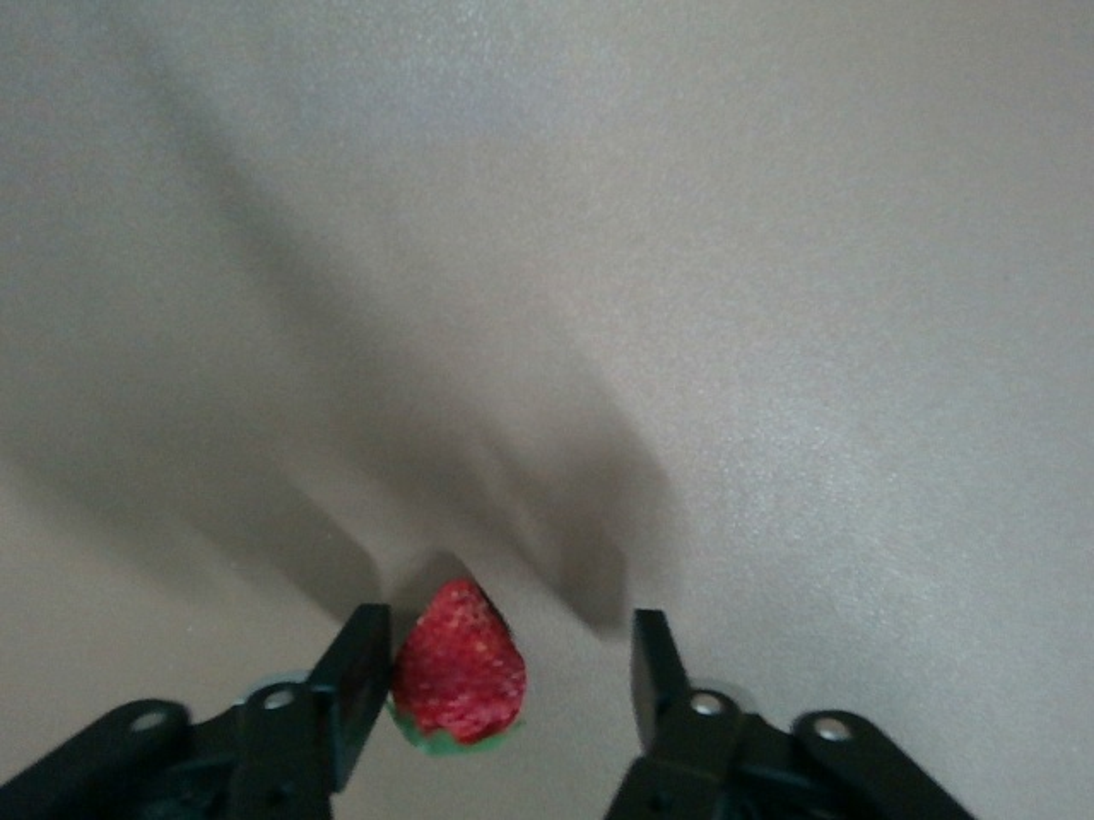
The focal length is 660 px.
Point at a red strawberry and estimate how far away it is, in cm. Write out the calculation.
Location: (457, 682)
Edge pixels: (423, 733), (502, 617)
Span in the image = √((502 − 423)² + (733 − 617)²) = 140 px
True span ≈ 3.0 cm
Distance = focal length × true span / span in the image = 660 × 3.0 / 140 = 14.1 cm
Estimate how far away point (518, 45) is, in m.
0.134
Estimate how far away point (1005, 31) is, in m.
0.133
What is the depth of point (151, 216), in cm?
14.1
